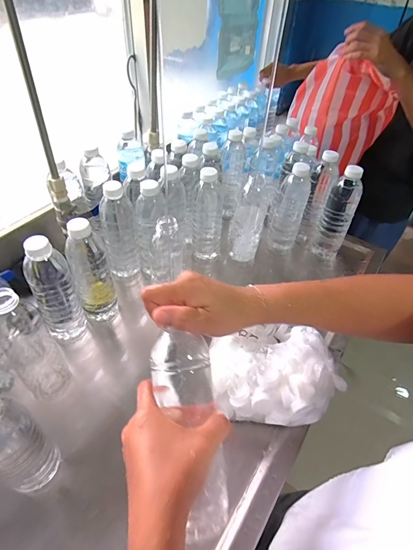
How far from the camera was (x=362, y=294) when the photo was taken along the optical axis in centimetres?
36.9

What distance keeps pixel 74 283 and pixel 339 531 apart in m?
0.45

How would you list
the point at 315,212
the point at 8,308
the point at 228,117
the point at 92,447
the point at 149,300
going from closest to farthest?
the point at 149,300 < the point at 8,308 < the point at 92,447 < the point at 315,212 < the point at 228,117

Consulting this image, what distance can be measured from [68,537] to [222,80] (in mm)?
1142

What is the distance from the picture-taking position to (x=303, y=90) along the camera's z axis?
95.3cm

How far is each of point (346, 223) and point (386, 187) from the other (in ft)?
1.51

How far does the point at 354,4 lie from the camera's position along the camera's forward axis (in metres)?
1.20

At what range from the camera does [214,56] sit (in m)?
0.99

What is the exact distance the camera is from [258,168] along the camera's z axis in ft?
2.40

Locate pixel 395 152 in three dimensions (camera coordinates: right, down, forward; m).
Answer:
(0.530, -0.343, 0.946)

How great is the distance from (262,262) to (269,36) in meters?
1.01

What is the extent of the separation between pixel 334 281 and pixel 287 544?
11.35 inches

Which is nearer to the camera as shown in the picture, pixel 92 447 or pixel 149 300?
pixel 149 300

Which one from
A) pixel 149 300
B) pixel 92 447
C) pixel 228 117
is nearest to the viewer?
pixel 149 300

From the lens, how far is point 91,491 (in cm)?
44.8

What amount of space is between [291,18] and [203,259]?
1035 millimetres

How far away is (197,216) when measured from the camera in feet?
2.22

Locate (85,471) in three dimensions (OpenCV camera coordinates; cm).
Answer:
(-16.5, 26.8, 46.0)

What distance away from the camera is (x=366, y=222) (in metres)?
1.10

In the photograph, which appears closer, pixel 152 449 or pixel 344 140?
pixel 152 449

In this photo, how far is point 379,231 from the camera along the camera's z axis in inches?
43.88

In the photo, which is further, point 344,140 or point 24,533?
point 344,140

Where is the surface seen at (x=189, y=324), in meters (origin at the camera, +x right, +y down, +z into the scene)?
(-0.016, 0.047, 0.317)
